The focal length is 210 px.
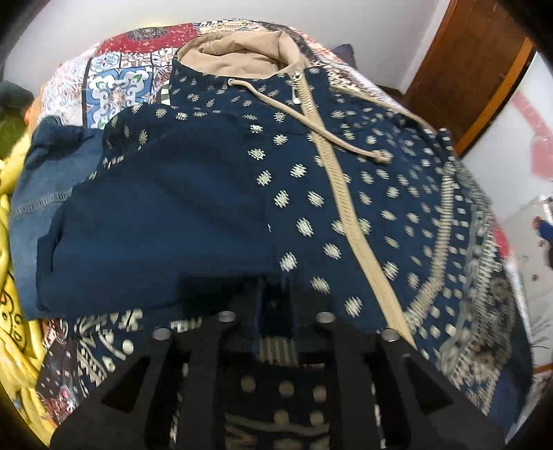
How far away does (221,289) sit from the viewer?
102 mm

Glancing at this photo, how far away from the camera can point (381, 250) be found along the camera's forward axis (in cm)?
12.5

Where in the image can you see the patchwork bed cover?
(114,86)

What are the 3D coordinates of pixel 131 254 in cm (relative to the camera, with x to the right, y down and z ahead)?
(-7.9, 1.6, 9.5)

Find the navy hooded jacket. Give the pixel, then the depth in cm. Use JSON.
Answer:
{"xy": [363, 193], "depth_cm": 14.3}

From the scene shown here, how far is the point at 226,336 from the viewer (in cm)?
6.4

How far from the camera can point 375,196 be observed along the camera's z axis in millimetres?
146

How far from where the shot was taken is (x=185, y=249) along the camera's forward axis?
0.338 ft

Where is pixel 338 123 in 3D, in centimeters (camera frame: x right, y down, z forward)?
(5.7, -9.3, 17.3)

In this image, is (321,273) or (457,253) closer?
(321,273)

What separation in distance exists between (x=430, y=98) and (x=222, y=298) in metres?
2.13

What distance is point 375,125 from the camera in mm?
191

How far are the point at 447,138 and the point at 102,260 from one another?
0.37m

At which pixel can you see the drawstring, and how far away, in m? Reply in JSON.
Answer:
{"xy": [311, 121], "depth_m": 0.160}

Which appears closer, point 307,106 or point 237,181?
point 237,181

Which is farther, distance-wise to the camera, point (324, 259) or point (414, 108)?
point (414, 108)

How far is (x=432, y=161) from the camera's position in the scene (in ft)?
0.63

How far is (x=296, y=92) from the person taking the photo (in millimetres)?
175

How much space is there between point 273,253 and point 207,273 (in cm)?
3.7

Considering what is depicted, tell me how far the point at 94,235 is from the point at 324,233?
143mm
